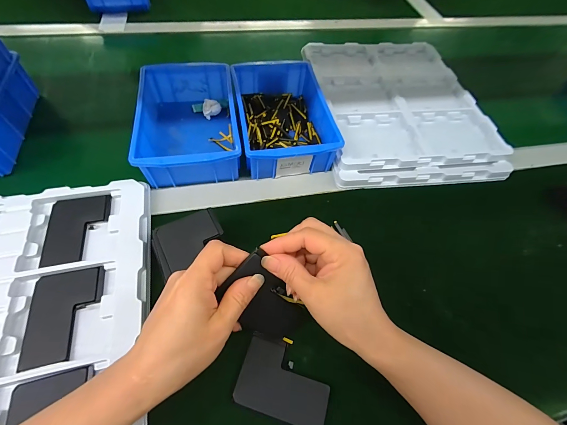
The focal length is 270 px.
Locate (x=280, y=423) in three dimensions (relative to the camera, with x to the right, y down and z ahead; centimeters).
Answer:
(-0.3, 19.6, 25.2)

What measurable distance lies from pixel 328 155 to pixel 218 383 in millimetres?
306

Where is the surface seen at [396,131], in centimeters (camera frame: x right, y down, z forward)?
(18.6, -13.3, 44.7)

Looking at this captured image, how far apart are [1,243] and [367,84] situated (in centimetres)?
58.6

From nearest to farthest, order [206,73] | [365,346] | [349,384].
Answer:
[365,346] < [349,384] < [206,73]

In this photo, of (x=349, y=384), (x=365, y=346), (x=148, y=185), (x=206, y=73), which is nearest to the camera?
(x=365, y=346)

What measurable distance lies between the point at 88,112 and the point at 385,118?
1.621ft

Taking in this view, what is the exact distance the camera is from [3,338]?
0.851 feet

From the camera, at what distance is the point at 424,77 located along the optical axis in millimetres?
531

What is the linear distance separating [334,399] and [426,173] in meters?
0.330

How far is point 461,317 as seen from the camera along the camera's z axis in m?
0.316

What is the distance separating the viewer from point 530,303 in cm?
31.1

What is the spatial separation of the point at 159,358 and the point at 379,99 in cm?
50.1

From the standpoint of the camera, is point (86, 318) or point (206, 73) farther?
point (206, 73)

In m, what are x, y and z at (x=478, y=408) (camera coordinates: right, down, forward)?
(0.150, 0.151, 0.209)

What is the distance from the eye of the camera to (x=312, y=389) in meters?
0.265

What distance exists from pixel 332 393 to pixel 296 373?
3.9 cm

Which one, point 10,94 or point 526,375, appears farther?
point 10,94

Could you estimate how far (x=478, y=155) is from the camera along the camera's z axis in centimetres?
42.8

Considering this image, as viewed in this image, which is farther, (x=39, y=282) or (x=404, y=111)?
(x=404, y=111)

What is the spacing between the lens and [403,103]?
48.0 centimetres

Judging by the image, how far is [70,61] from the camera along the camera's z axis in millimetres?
512

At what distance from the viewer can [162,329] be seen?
0.629 feet
